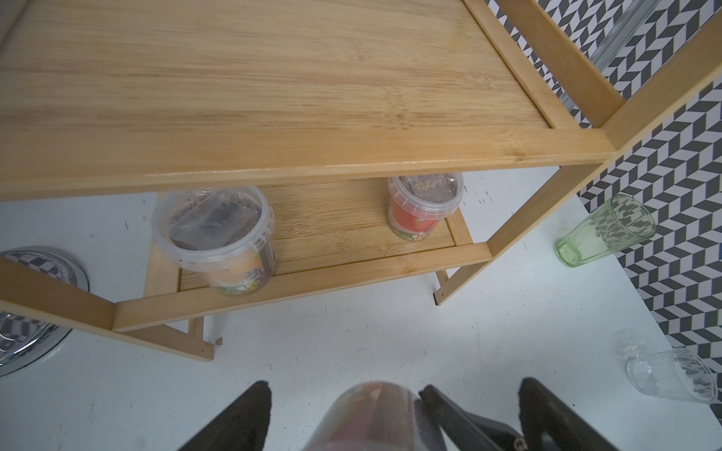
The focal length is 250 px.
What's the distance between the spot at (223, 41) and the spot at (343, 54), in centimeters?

6.5 centimeters

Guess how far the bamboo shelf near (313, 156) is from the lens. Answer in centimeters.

10.6 centimeters

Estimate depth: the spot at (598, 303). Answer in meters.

0.511 meters

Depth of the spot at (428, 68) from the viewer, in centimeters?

16.4 centimeters

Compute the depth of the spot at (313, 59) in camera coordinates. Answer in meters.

0.144 meters

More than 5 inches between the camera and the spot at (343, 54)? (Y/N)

Y

